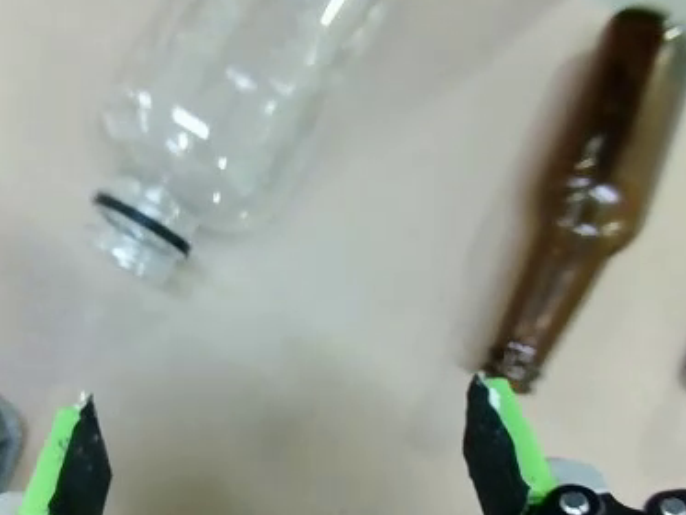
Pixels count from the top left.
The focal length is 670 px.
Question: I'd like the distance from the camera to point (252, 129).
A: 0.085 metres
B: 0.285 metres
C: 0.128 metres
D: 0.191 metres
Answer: B: 0.285 metres

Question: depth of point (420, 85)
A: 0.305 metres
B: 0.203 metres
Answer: A: 0.305 metres

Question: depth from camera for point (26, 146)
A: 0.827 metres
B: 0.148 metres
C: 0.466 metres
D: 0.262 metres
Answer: D: 0.262 metres

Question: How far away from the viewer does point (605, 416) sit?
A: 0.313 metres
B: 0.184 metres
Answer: A: 0.313 metres

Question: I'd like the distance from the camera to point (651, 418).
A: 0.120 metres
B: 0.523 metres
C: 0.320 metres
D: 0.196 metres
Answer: C: 0.320 metres

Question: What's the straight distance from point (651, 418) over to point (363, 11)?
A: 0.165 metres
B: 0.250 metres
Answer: B: 0.250 metres

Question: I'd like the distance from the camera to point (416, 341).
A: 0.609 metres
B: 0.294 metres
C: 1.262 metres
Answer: B: 0.294 metres

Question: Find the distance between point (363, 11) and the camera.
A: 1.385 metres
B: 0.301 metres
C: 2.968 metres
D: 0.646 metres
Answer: B: 0.301 metres

